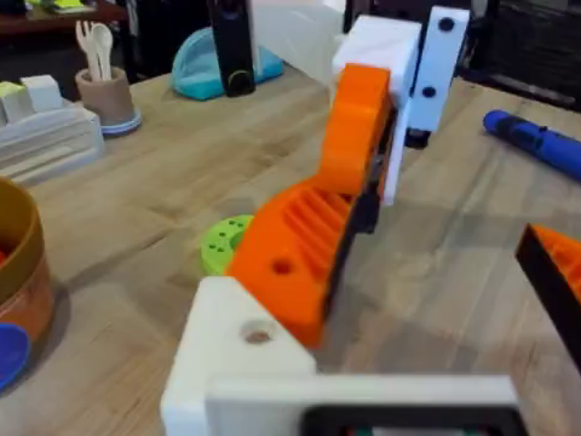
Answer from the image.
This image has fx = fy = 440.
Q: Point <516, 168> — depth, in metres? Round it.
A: 0.61 metres
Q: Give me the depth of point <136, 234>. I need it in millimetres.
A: 432 millimetres
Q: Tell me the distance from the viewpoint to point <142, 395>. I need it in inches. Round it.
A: 12 inches
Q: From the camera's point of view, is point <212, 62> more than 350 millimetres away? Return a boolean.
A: True
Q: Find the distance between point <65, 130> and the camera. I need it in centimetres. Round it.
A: 50 centimetres
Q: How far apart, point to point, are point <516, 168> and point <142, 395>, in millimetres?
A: 550 millimetres
